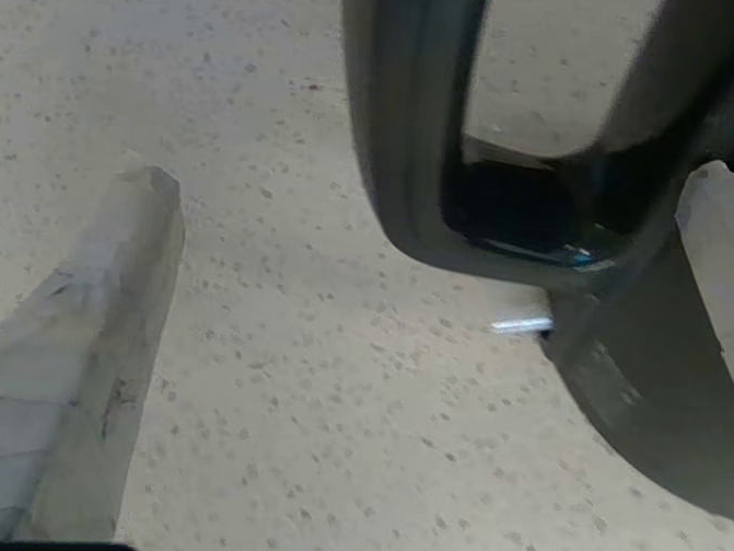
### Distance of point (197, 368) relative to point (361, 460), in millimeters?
57 millimetres

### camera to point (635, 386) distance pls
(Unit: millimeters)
172 millimetres

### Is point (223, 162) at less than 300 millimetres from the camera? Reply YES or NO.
YES

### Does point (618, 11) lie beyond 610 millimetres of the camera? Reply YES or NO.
NO

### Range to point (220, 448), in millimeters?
205 millimetres

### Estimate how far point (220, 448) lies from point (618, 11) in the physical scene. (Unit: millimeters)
219 millimetres

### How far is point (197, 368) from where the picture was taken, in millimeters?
215 millimetres

